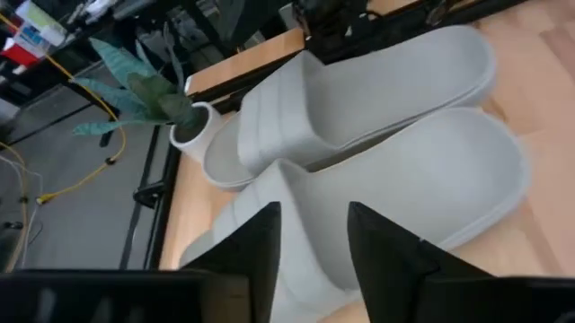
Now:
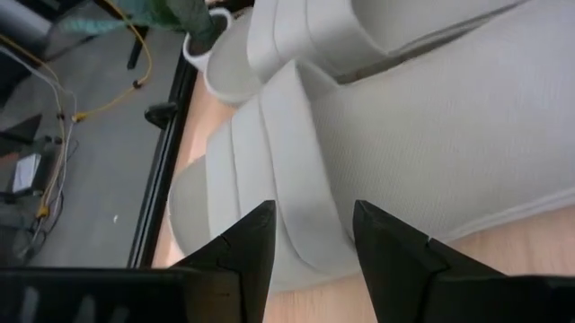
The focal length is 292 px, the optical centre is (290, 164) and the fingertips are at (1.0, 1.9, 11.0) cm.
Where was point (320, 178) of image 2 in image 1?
[302, 245]
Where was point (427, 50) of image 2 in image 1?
[365, 148]
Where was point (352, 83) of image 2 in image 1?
[318, 172]
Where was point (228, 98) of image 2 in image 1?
[223, 184]
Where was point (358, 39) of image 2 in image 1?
[317, 143]
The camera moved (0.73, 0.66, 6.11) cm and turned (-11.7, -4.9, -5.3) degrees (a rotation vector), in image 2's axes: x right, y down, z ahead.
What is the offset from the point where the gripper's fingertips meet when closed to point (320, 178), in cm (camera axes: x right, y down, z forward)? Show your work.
Same point in image 1: (302, 245)
Lens distortion: small
Corrected for the turn = (302, 245) rotated by (11.7, 4.9, 5.3) degrees = (322, 186)
Disparity in y = 186 - 178 = 8 px, too small to triangulate
Depth by eye ≈ 11.9 cm
Right of the camera = (x - centre x) * depth / focal length = (320 - 290) * 11.9 / 292 = 1.2 cm
Down from the camera = (y - centre y) * depth / focal length = (178 - 164) * 11.9 / 292 = 0.6 cm
From the fingertips = (right, down, depth) - fingertips = (1.2, 0.6, 11.9) - (1.0, 1.9, 11.0) = (0.2, -1.3, 0.9) cm
Would the fingertips close on that exact spot? maybe
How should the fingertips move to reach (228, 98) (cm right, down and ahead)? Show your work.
Same point in image 1: (223, 184)
Lens distortion: small
Corrected for the turn = (223, 184) rotated by (11.7, 4.9, 5.3) degrees = (250, 119)
Disparity in x = 250 - 228 = 22 px
Pixels from centre = 250 - 290 = -40 px
Depth = (focal length * move right - pixels from centre * move ahead) / disparity = (292 * 0.73 - (-40) * 6.11) / 22 = (213.16 - (-244.4)) / 22 = 457.56 / 22 = 20.8 cm
Right of the camera = (x - centre x) * depth / focal length = (228 - 290) * 20.8 / 292 = -4.4 cm
Down from the camera = (y - centre y) * depth / focal length = (98 - 164) * 20.8 / 292 = -4.7 cm
From the fingertips = (right, down, depth) - fingertips = (-4.4, -4.7, 20.8) - (1.0, 1.9, 11.0) = (-5.4, -6.6, 9.8) cm
Would the fingertips close on that exact spot? no
